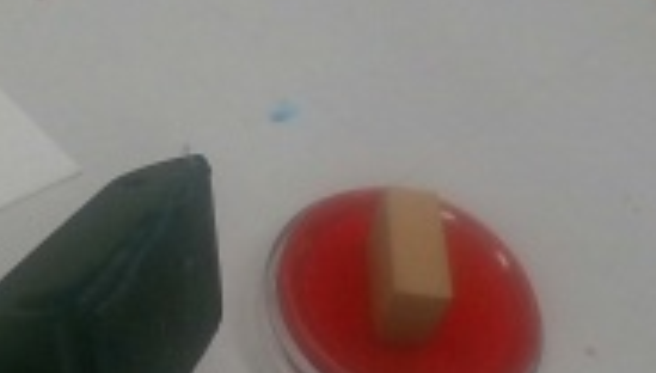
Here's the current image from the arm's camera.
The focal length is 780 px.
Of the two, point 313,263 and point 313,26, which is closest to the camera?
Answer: point 313,263
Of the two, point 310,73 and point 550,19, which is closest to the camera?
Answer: point 310,73
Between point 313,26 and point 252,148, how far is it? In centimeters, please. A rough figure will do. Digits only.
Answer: 8
